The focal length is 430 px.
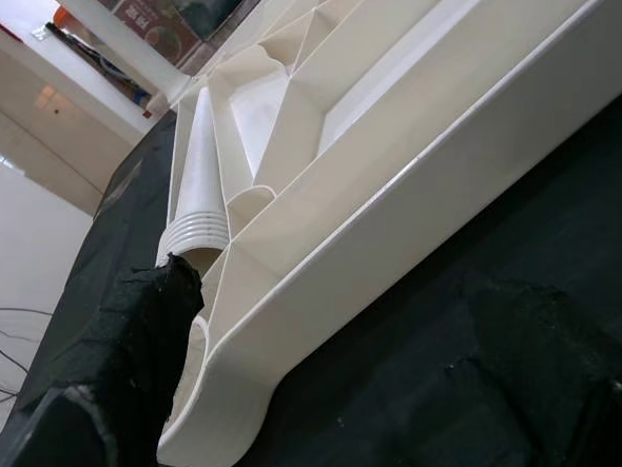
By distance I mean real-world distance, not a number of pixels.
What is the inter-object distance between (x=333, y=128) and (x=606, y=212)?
162 millimetres

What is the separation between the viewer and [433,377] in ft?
0.431

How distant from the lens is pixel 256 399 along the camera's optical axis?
160 millimetres

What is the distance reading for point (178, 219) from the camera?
0.226 meters

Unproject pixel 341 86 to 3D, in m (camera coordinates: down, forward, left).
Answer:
(-0.094, 0.273, -0.019)

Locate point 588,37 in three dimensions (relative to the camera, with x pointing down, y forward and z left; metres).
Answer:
(-0.056, 0.123, -0.080)

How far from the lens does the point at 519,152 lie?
13.9cm

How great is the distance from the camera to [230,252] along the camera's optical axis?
18.8cm

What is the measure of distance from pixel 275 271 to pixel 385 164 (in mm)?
65

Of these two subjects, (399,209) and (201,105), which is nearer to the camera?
(399,209)

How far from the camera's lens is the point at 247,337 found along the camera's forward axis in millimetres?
154

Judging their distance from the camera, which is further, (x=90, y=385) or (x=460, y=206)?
(x=460, y=206)

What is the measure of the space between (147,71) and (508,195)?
50.3cm

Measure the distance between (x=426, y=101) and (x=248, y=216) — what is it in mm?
100

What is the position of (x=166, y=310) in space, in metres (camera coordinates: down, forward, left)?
(0.015, 0.081, 0.028)

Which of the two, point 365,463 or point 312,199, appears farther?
point 312,199

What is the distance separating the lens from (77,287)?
1.680 ft

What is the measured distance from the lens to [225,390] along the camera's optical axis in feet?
0.494

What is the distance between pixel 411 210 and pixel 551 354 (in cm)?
7.4

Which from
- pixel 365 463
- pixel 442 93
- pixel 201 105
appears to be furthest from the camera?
pixel 201 105

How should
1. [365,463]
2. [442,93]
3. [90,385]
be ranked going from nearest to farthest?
[90,385] < [365,463] < [442,93]

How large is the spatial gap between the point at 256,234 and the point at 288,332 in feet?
0.163

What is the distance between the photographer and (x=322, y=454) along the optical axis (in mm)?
142
